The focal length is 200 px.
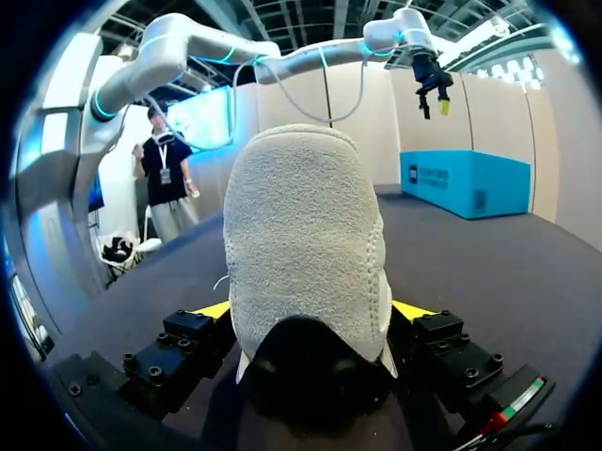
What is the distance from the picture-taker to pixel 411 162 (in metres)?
0.54

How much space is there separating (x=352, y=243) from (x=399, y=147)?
6.547ft

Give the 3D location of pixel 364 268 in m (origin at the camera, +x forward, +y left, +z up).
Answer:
(0.066, -0.017, -0.013)

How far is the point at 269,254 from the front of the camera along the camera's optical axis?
0.06 meters

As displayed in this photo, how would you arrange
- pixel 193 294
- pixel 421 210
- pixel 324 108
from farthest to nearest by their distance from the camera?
pixel 324 108 → pixel 421 210 → pixel 193 294

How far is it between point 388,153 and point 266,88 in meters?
1.33

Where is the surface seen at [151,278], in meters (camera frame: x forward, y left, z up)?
(0.211, 0.236, -0.069)

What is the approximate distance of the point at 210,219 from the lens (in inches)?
20.16

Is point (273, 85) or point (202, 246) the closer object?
point (202, 246)

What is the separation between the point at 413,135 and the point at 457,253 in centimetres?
185.6

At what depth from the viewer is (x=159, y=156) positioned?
1089 millimetres

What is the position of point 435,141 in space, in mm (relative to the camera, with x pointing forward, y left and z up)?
(1507, -1166, 869)

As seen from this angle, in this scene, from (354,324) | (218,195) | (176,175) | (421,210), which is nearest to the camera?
(354,324)

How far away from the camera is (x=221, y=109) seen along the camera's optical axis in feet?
4.99

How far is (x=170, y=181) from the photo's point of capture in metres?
1.20

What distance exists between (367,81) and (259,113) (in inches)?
42.81

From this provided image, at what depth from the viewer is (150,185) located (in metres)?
1.12

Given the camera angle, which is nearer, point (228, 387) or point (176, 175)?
point (228, 387)

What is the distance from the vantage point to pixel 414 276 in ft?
0.60

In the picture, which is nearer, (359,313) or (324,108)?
(359,313)

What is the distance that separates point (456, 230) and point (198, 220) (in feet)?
5.43

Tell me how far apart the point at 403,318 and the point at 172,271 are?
0.29 metres

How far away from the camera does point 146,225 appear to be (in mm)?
1555
